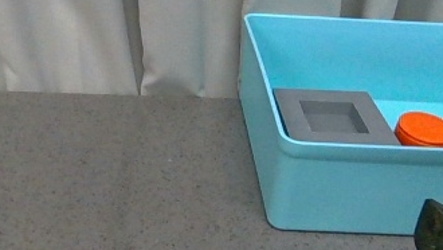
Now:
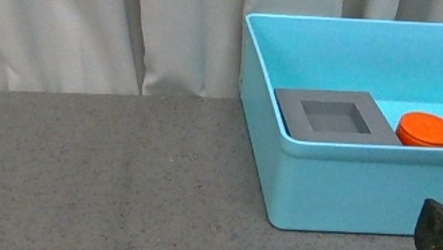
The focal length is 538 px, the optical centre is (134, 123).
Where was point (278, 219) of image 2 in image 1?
[276, 219]
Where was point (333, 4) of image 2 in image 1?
[332, 3]
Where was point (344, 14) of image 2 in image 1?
[342, 13]
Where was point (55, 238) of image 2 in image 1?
[54, 239]
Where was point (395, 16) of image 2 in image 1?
[394, 16]
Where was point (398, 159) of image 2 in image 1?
[396, 159]
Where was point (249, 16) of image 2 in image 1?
[247, 16]
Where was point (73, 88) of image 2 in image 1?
[71, 88]
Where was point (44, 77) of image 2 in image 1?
[43, 77]
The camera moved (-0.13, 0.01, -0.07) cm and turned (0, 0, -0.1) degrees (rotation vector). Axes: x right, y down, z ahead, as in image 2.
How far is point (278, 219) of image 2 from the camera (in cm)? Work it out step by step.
In image 1: (276, 219)
Lens distortion: small
Corrected for the turn = (276, 219) rotated by (0, 0, 0.1) degrees = (276, 219)
Shift in x = 276 − 278 = -2 px, too small to triangulate
Depth by eye ≈ 45.9 cm
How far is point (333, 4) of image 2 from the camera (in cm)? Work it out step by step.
In image 1: (332, 3)
Lens distortion: small
Corrected for the turn = (332, 3) rotated by (0, 0, 0.1) degrees = (332, 3)
Shift in x = 332 − 333 = -1 px, too small to triangulate
Depth by eye ≈ 59.2 cm
